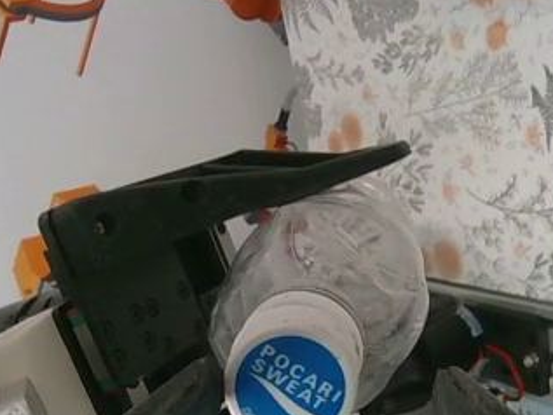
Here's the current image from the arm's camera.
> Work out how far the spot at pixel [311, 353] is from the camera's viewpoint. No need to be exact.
The image puts the spot at pixel [311, 353] at a depth of 14 cm.
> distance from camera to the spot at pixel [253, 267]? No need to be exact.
The depth at the spot at pixel [253, 267] is 21 cm.
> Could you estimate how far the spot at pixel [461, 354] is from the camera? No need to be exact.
Along the camera's viewing axis, the spot at pixel [461, 354] is 59 cm out.
